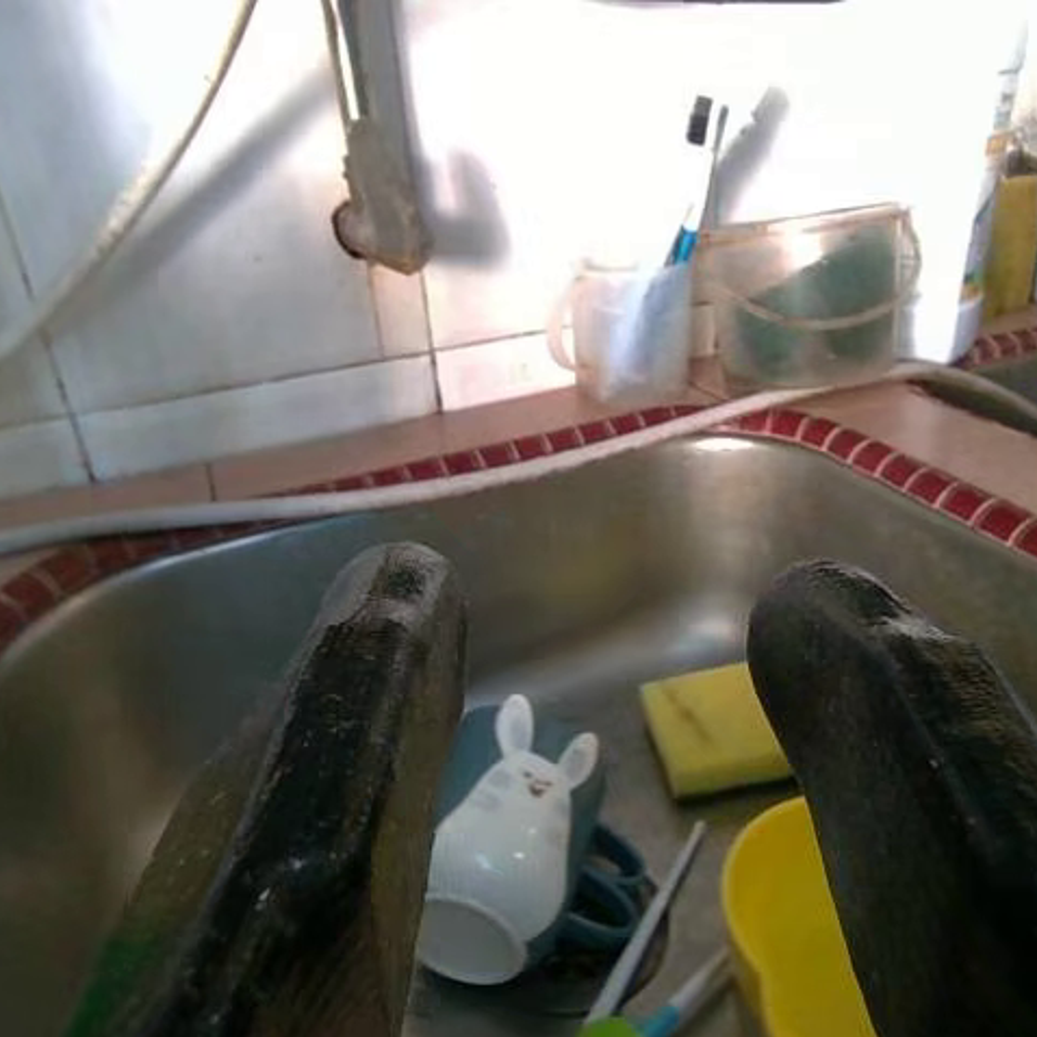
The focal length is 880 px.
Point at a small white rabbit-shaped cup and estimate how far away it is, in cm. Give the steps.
Pixel: (502, 836)
Edge pixels: (474, 982), (533, 720)
Apparent size = sqrt((533 - 474)^2 + (982 - 720)^2) = 269 px
Physical size: about 10.9 cm
Depth = focal length * physical size / apparent size = 880 * 10.9 / 269 = 35.7 cm
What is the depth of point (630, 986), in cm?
36.4
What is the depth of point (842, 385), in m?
0.495
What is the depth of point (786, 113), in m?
0.544
